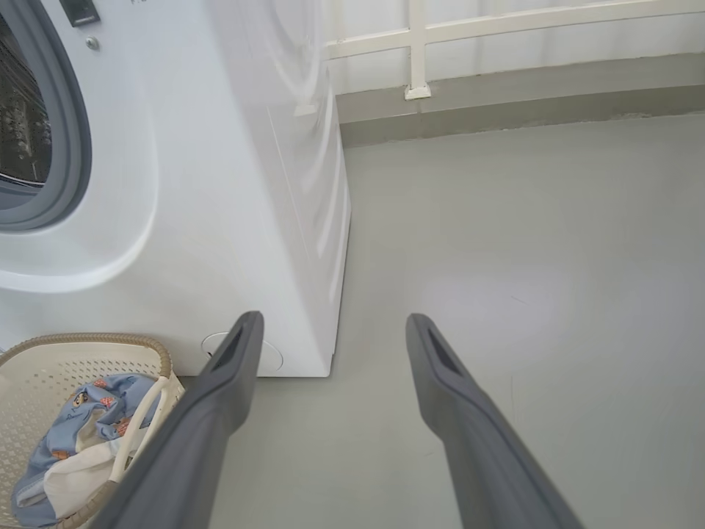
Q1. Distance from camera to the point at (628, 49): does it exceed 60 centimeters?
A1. Yes

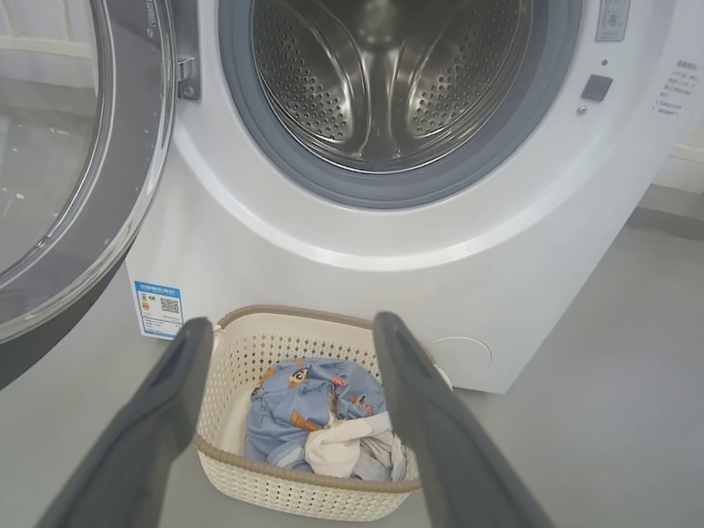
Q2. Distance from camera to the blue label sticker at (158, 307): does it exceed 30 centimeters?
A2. Yes

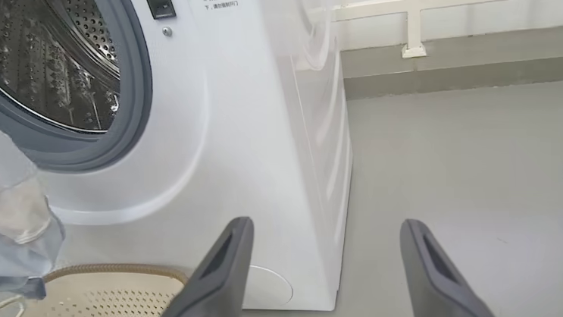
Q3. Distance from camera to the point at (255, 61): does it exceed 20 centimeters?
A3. Yes

